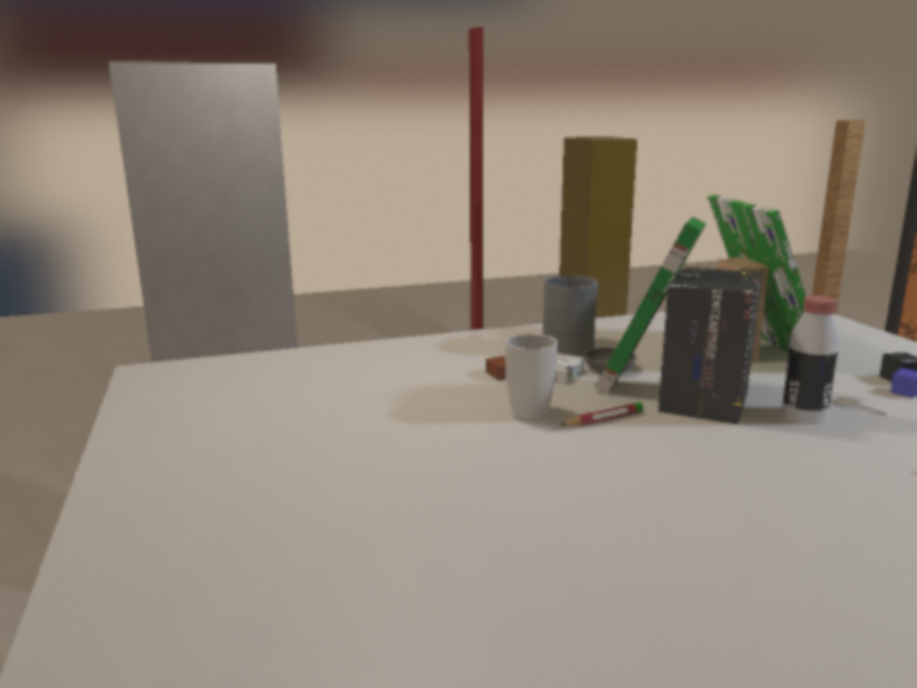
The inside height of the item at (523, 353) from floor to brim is 77 mm.
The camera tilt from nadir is 72°.
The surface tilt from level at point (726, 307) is 90°.
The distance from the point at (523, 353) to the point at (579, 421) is 94 mm.
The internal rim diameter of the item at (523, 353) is 53 mm.
